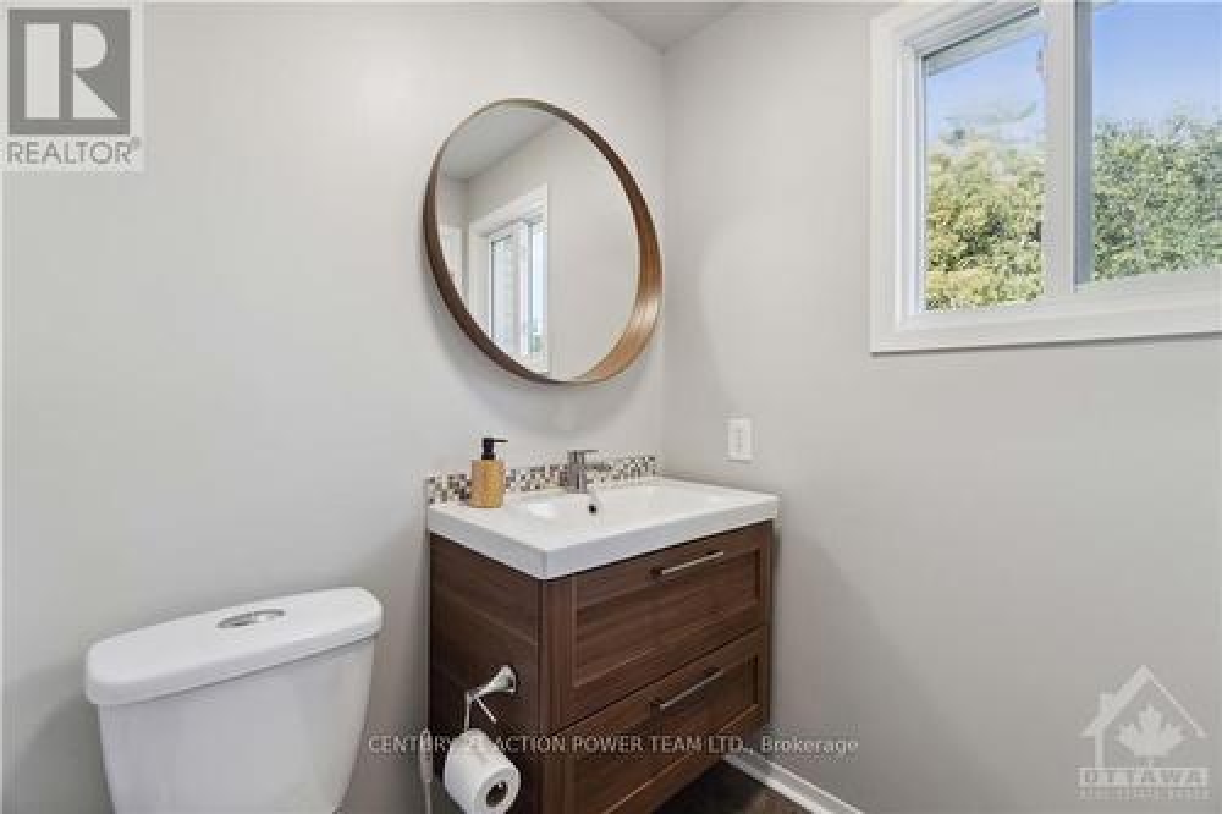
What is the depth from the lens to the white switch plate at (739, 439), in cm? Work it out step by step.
Edge pixels: (739, 417), (739, 460)
True size across the line of sight ≈ 13.0 cm
Apparent size = 460 − 417 = 43 px
Focal length ≈ 550 px
Depth = focal length × true size / apparent size = 550 × 13.0 / 43 = 166.3 cm
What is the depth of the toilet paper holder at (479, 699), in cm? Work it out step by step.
Edge pixels: (463, 721), (518, 681)
True size across the line of sight ≈ 13.4 cm
Apparent size = √((518 − 463)² + (721 − 681)²) = 68 px
Depth = focal length × true size / apparent size = 550 × 13.4 / 68 = 108.4 cm
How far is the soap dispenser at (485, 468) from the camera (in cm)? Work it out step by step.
Edge pixels: (490, 435), (486, 508)
True size across the line of sight ≈ 17.6 cm
Apparent size = √((490 − 486)² + (508 − 435)²) = 73 px
Depth = focal length × true size / apparent size = 550 × 17.6 / 73 = 132.6 cm
